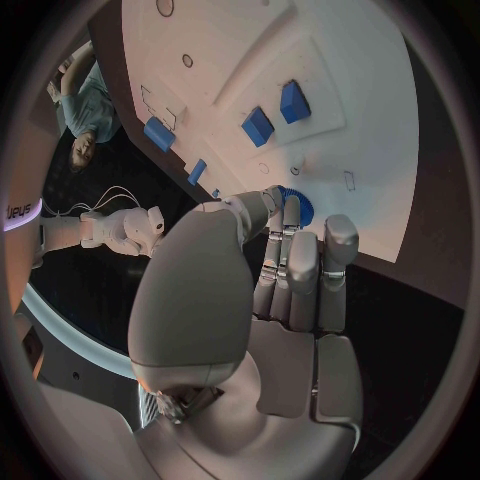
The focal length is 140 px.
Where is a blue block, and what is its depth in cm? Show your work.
Pixel: (257, 125)
Edges: (249, 115), (267, 140)
Apparent size = √((267 - 249)² + (140 - 115)²) = 31 px
True size ≈ 2.2 cm
Depth = focal length · true size / apparent size = 140 · 2.2 / 31 = 9.9 cm
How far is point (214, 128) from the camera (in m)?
0.153
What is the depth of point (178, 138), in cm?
22.2
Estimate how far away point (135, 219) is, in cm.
28.8
